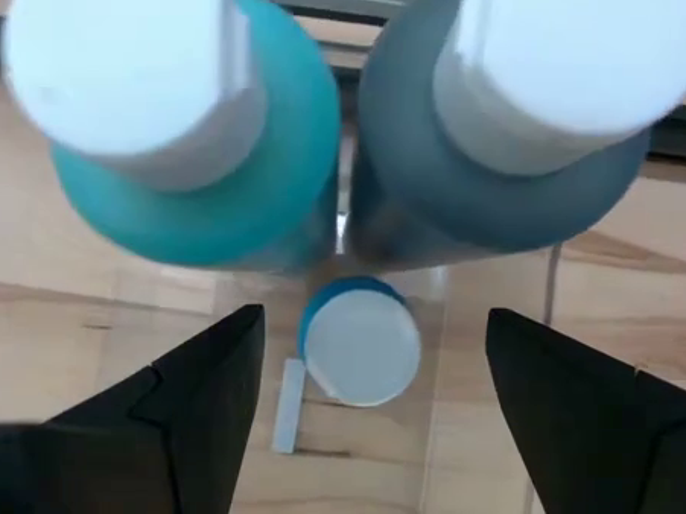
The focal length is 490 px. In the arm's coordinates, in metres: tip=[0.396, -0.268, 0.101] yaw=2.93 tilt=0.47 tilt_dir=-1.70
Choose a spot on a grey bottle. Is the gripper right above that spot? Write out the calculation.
Grey bottle: pixel (513, 151)
Where the gripper would land: (376, 325)
Gap right in the image ≈ 0.016 m
Gap up in the image ≈ 0.026 m
Image right, in the arm's axes = (cos(yaw), sin(yaw)) = (cos(2.93), sin(2.93)) = (-0.978, 0.210)
Image up, in the arm's axes = (-sin(yaw), cos(yaw)) = (-0.210, -0.978)
Move = gap right × image right + gap up × image up = 0.016 × (-0.978, 0.210) + 0.026 × (-0.210, -0.978) = (-0.021, -0.022) m
Target = tip + move = (0.396, -0.268) + (-0.021, -0.022) = (0.375, -0.290) m
Length of the move = √((-0.021)² + (-0.022)²) = 0.030 m
Lined up (within 0.02 m)? 0.030 ≥ 0.02, so no
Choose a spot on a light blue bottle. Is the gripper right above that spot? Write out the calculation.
Light blue bottle: pixel (201, 151)
Where the gripper would land: (376, 325)
Gap right in the image ≈ -0.025 m
Gap up in the image ≈ 0.024 m
Image right, in the arm's axes = (cos(yaw), sin(yaw)) = (cos(2.93), sin(2.93)) = (-0.978, 0.210)
Image up, in the arm's axes = (-sin(yaw), cos(yaw)) = (-0.210, -0.978)
Move = gap right × image right + gap up × image up = -0.025 × (-0.978, 0.210) + 0.024 × (-0.210, -0.978) = (0.019, -0.029) m
Target = tip + move = (0.396, -0.268) + (0.019, -0.029) = (0.415, -0.297) m
Length of the move = √(0.019² + (-0.029)²) = 0.035 m
Lined up (within 0.02 m)? 0.035 ≥ 0.02, so no
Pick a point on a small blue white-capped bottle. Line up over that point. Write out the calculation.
Small blue white-capped bottle: pixel (359, 341)
Where the gripper would land: (376, 325)
Gap right in the image ≈ -0.004 m
Gap up in the image ≈ -0.004 m
Image right, in the arm's axes = (cos(yaw), sin(yaw)) = (cos(2.93), sin(2.93)) = (-0.978, 0.210)
Image up, in the arm's axes = (-sin(yaw), cos(yaw)) = (-0.210, -0.978)
Move = gap right × image right + gap up × image up = -0.004 × (-0.978, 0.210) + (-0.004) × (-0.210, -0.978) = (0.005, 0.003) m
Target = tip + move = (0.396, -0.268) + (0.005, 0.003) = (0.401, -0.265) m
Length of the move = √(0.005² + 0.003²) = 0.006 m
Lined up already (within 0.02 m)? 0.006 < 0.02, so yes
